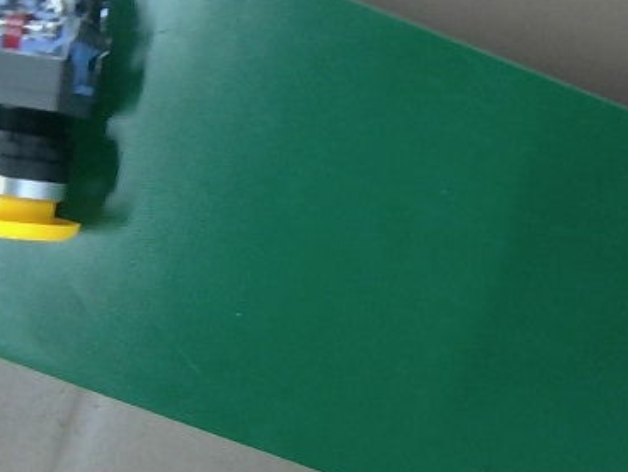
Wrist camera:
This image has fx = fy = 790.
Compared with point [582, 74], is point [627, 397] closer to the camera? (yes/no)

Yes

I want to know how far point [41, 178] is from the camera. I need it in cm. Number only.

25.0

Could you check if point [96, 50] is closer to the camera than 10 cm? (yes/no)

No

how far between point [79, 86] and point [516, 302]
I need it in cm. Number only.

15.5

